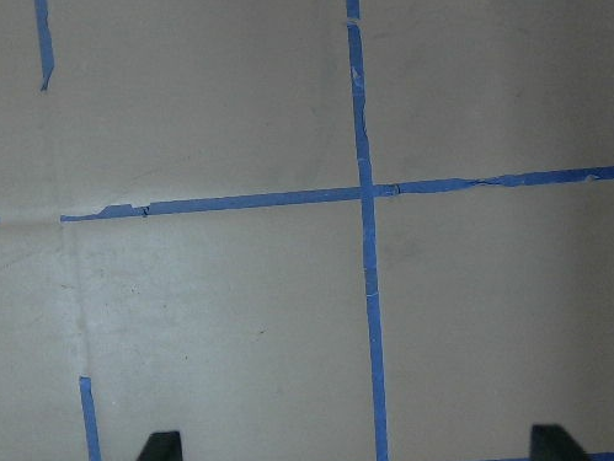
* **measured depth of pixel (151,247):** 18.4 in.
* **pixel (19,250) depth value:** 18.6 in.
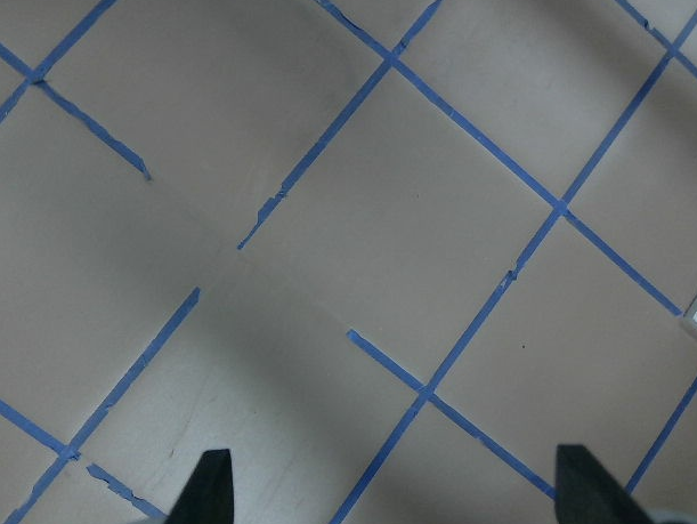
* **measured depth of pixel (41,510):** 18.2 in.
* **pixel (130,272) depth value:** 19.2 in.
